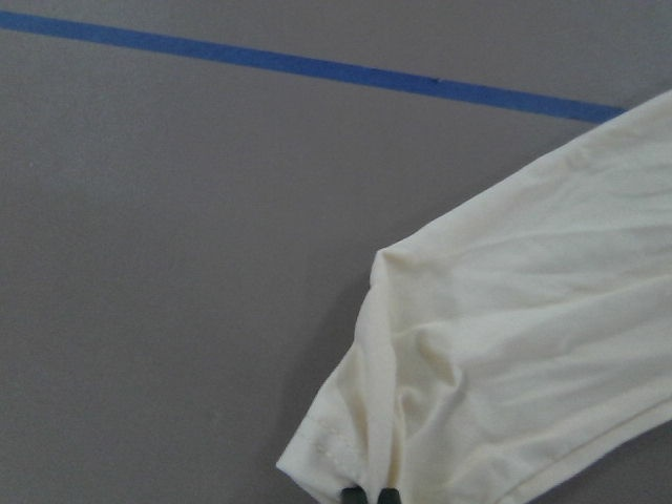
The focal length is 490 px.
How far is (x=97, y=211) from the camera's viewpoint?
0.214 meters

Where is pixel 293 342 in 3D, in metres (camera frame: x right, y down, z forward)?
(-0.017, 0.036, 0.199)

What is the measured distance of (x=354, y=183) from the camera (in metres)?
0.217

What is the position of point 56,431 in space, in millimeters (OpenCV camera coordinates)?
(-110, 69, 191)

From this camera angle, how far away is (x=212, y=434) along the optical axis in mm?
190

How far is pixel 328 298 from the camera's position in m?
0.203

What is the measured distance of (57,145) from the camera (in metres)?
0.223

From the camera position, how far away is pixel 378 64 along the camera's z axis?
0.233m

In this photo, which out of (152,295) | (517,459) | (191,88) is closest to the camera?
(517,459)

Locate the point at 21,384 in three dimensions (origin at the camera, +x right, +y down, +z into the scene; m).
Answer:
(-0.126, 0.052, 0.195)

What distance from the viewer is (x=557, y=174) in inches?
8.35

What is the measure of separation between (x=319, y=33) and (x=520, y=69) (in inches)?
3.84

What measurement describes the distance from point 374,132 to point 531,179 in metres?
0.072

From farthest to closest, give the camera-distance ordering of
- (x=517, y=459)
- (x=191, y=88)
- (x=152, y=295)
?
(x=191, y=88), (x=152, y=295), (x=517, y=459)

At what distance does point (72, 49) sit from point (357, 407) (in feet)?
0.705

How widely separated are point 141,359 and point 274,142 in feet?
0.359

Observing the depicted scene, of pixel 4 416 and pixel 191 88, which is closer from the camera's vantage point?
pixel 4 416

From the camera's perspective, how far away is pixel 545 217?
0.207 metres

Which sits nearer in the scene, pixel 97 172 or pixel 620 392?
pixel 620 392

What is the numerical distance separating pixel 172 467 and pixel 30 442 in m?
0.057

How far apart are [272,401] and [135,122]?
14.1 cm

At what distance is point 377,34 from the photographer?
23.7cm
